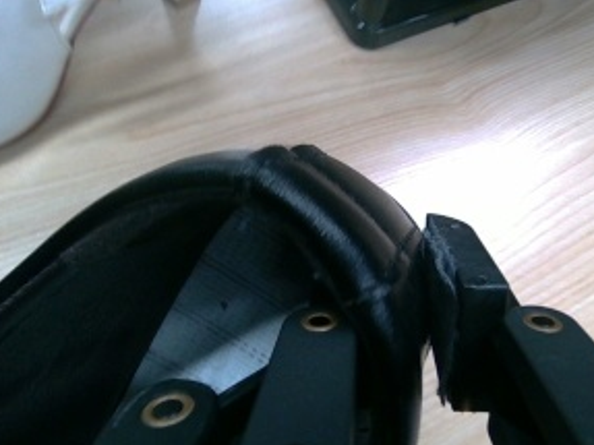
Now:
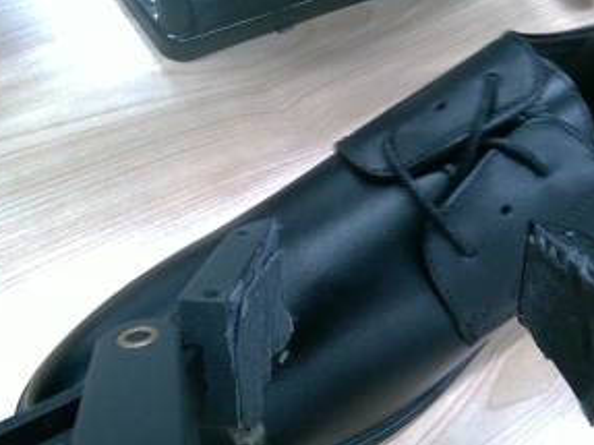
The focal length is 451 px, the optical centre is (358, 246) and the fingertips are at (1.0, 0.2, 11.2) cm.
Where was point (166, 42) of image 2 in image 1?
[356, 31]
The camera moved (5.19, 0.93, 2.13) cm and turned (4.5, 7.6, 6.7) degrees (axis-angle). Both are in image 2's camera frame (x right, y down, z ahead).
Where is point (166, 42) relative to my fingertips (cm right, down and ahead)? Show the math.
Match in image 1: (356, 31)
Lens distortion: small
Without the rotation = (356, 31) rotated by (-4.5, -7.6, -6.7) degrees = (274, 76)
Parallax in x = 274 - 166 = 108 px
Pixels from centre = 274 - 358 = -84 px
Depth = (focal length × move right - pixels from centre × move ahead) / parallax = (451 × 5.19 - (-84) × 2.13) / 108 = (2340.69 - (-178.92)) / 108 = 2519.61 / 108 = 23.3 cm
Right of the camera ≈ -10.0 cm
Down from the camera ≈ -10.7 cm
From the fingertips = (right, down, depth) - fingertips = (-10.0, -10.7, 23.3) - (1.0, 0.2, 11.2) = (-11.0, -10.9, 12.1) cm
Would the fingertips close on that exact spot? no
